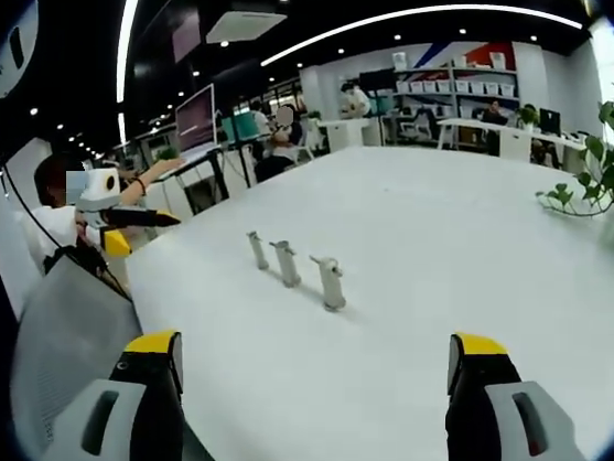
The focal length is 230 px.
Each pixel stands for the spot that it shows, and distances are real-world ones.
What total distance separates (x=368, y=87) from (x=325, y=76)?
2.68m

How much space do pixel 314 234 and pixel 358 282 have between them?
0.526 ft

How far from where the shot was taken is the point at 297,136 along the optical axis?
8.395 ft

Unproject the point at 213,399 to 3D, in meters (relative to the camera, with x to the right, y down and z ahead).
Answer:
(-0.094, 0.169, 0.175)

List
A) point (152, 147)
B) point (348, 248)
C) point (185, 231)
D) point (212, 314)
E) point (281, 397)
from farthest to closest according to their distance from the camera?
point (152, 147), point (185, 231), point (348, 248), point (212, 314), point (281, 397)

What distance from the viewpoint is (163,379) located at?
2.34 inches

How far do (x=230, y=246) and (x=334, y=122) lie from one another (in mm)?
3432

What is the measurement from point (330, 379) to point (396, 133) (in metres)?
4.83

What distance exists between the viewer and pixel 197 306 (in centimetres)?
31.0

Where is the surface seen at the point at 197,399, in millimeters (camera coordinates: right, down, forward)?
(-112, 174, 174)

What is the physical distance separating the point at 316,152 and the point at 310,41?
2.99 meters

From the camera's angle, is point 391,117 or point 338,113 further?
point 338,113

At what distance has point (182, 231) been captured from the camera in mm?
601

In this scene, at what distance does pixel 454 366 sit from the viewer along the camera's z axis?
0.245 ft

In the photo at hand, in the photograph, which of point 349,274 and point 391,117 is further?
point 391,117

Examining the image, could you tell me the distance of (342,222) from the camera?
0.46 m

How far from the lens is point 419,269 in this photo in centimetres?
29.2

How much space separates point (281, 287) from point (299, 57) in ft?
22.02

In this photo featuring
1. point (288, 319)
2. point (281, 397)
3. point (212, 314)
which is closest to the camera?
point (281, 397)

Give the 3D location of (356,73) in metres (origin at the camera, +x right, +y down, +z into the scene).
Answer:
(1.257, -3.971, 4.856)

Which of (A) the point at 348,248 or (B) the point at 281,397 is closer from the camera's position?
(B) the point at 281,397

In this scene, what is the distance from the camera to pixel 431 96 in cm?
398.9

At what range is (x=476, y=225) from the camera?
13.70 inches
